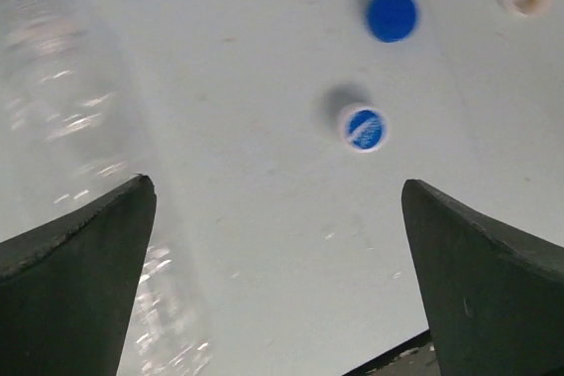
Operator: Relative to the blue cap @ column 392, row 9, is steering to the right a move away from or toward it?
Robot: toward
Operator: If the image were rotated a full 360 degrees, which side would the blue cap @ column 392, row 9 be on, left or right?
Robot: right
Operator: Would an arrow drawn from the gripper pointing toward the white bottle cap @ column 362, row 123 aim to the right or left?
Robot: right
